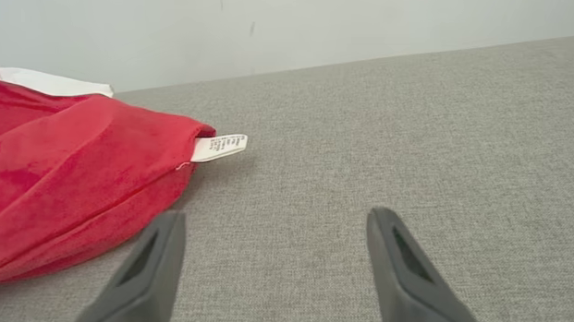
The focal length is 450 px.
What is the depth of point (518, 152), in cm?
25.1
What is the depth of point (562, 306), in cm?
17.3
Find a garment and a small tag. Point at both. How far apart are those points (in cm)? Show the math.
Garment: pixel (1, 182), depth ~ 24.7 cm
Small tag: pixel (214, 147), depth ~ 26.5 cm
Difference in the image plane ~ 11.9 cm
Depth difference = 26.5 - 24.7 = 1.8 cm
Distance = sqrt(difference in the image plane**2 + depth difference**2) = sqrt(11.9**2 + 1.8**2) = 12.0 cm
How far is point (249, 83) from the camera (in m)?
0.420
